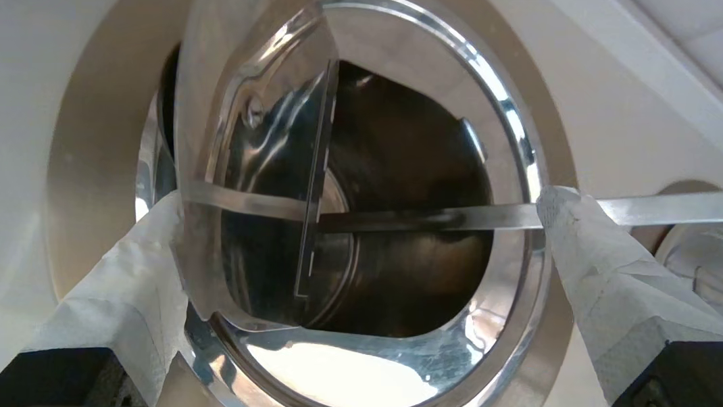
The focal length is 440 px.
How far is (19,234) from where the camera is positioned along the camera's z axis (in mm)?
174

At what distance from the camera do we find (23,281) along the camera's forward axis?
172mm

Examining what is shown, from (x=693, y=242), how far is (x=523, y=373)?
0.224 meters

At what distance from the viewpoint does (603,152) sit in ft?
1.193

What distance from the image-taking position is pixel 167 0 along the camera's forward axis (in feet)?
0.642

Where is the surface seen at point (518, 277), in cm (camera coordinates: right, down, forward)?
(10.0, 4.8, 28.3)

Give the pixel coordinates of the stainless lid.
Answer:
[255,159]

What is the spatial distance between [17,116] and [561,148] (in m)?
0.318

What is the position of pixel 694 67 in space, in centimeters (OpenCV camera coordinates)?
(29.8, -12.1, 41.3)

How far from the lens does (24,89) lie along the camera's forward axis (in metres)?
0.182

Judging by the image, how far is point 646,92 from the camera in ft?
1.321

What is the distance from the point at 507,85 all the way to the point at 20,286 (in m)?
0.278

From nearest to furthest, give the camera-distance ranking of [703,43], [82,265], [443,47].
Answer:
[82,265] < [443,47] < [703,43]

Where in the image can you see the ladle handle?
(646, 209)

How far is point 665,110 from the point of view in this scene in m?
0.413

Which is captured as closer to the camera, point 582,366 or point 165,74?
point 165,74

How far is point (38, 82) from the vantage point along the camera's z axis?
0.184m

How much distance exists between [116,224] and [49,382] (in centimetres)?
12.1

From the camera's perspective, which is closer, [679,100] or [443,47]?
[443,47]
